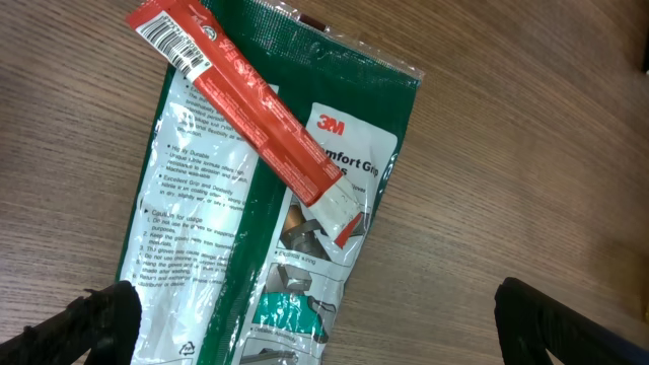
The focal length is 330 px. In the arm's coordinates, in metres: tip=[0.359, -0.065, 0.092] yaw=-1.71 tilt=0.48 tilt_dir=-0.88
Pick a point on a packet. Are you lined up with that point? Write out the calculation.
Packet: at (219, 216)
Spot straight below the gripper: (267, 227)
Offset right in the picture ≈ -0.025 m
Offset up in the picture ≈ 0.008 m
Picture right, in the arm's axes = (cos(yaw), sin(yaw)) = (cos(-1.71), sin(-1.71)) = (-0.139, -0.990)
Picture up, in the arm's axes = (-sin(yaw), cos(yaw)) = (0.990, -0.139)
Move = offset right · picture right + offset up · picture up = -0.025 · (-0.139, -0.990) + 0.008 · (0.990, -0.139) = (0.011, 0.024) m
New position = tip + move = (0.359, -0.065) + (0.011, 0.024) = (0.370, -0.041) m
Distance to move = √(0.011² + 0.024²) = 0.026 m
Lined up (within 0.02 m)? 0.026 ≥ 0.02, so no
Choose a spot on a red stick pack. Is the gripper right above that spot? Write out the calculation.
Red stick pack: at (174, 23)
Spot straight below the gripper: (267, 227)
Offset right in the picture ≈ -0.043 m
Offset up in the picture ≈ 0.099 m
Picture right, in the arm's axes = (cos(yaw), sin(yaw)) = (cos(-1.71), sin(-1.71)) = (-0.139, -0.990)
Picture up, in the arm's axes = (-sin(yaw), cos(yaw)) = (0.990, -0.139)
Move = offset right · picture right + offset up · picture up = -0.043 · (-0.139, -0.990) + 0.099 · (0.990, -0.139) = (0.104, 0.029) m
New position = tip + move = (0.359, -0.065) + (0.104, 0.029) = (0.463, -0.036) m
Distance to move = √(0.104² + 0.029²) = 0.108 m
Lined up (within 0.02 m)? 0.108 ≥ 0.02, so no
